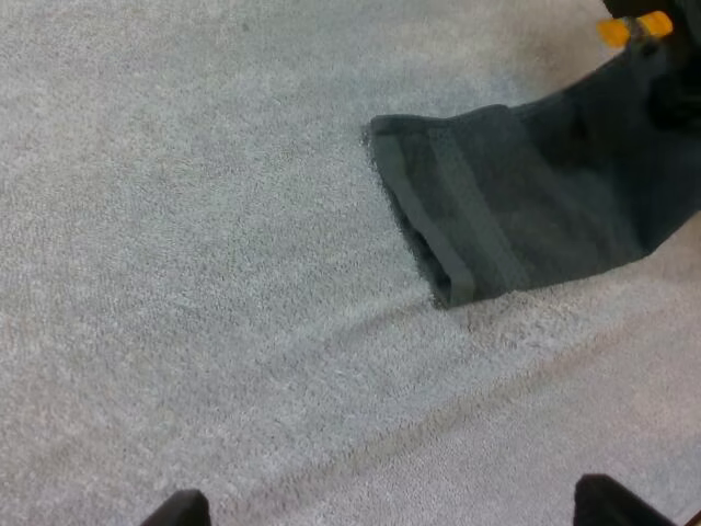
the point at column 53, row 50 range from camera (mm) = 358
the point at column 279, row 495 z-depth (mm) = 305
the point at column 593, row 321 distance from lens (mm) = 442
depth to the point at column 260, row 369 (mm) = 325
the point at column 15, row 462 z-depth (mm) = 265
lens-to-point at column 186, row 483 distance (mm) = 289
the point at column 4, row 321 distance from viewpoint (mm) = 283
